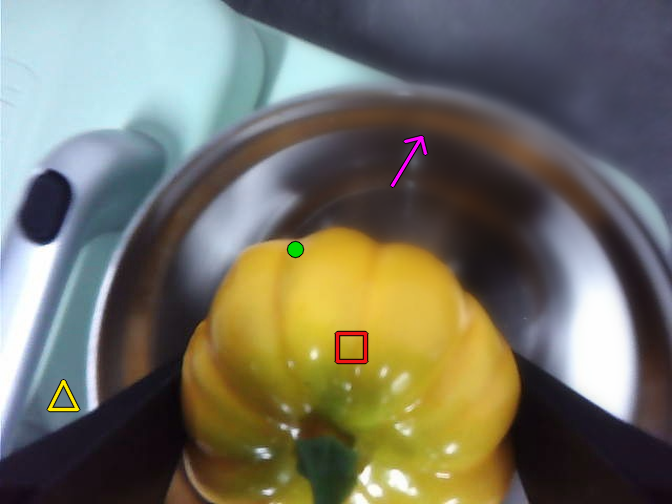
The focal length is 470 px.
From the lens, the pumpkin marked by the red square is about 3.1 in away.
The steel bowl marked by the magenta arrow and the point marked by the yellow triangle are 6.4 in apart.
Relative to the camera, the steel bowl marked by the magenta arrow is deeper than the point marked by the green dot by 2.1 in.
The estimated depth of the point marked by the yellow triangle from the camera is 7.2 in.
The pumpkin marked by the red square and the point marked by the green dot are 1.0 in apart.
